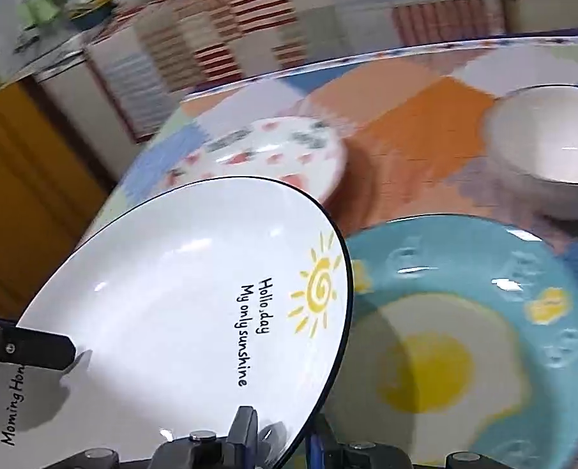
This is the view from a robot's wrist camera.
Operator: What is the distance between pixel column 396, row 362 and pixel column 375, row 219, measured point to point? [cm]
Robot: Roughly 13.5 cm.
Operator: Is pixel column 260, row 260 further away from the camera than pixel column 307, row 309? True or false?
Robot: True.
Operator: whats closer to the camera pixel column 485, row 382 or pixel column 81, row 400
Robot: Pixel column 81, row 400.
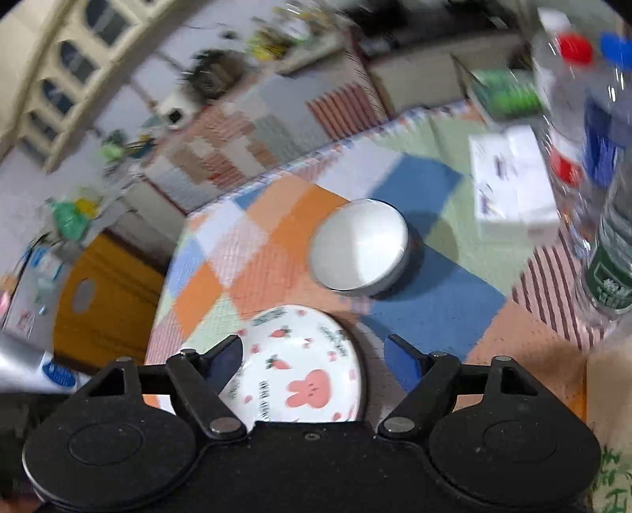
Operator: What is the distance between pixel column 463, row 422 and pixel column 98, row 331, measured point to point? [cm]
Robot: Roughly 84.7 cm.
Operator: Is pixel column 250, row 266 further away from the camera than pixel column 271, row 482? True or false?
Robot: True.
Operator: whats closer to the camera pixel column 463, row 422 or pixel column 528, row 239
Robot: Pixel column 463, row 422.
